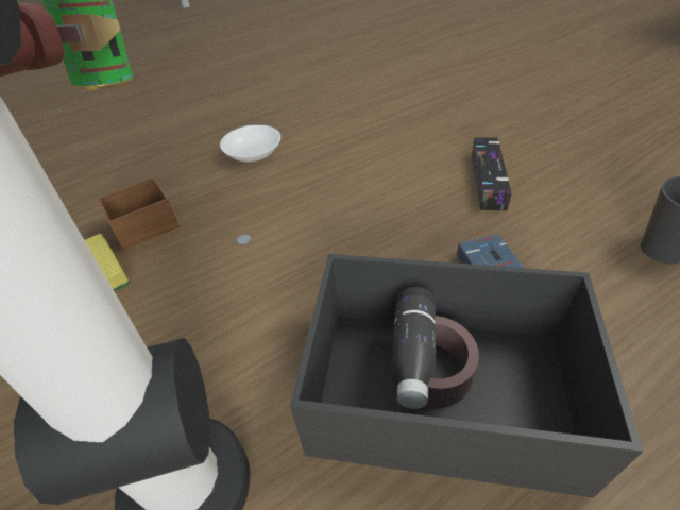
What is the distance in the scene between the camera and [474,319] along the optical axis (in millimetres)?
583

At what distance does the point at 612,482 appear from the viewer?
459 mm

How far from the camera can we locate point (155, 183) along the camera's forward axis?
78.9 cm

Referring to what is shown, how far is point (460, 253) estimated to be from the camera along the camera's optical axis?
68.2 centimetres

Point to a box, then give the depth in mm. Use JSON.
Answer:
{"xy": [490, 174], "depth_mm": 779}

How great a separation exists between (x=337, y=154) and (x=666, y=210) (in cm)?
57.1

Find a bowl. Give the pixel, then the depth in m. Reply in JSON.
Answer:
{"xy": [251, 142], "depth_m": 0.968}

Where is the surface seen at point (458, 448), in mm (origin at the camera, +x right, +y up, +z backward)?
(112, -183, -419)

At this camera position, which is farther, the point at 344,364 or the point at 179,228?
the point at 179,228

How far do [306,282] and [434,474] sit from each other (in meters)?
0.32

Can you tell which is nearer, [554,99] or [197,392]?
[197,392]

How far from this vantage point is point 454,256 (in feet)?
2.29

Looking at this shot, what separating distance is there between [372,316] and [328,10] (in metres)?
1.37

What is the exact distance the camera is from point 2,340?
0.24m

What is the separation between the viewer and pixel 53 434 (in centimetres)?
30.5

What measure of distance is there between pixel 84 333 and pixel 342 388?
34.7 centimetres

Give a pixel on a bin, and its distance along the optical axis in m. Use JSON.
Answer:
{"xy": [140, 220], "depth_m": 0.740}

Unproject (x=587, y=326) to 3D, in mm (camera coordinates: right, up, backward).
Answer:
(266, -77, -480)

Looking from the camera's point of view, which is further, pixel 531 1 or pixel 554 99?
pixel 531 1

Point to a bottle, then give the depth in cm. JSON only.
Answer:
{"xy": [414, 345], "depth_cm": 46.3}

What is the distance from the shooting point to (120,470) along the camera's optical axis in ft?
1.04
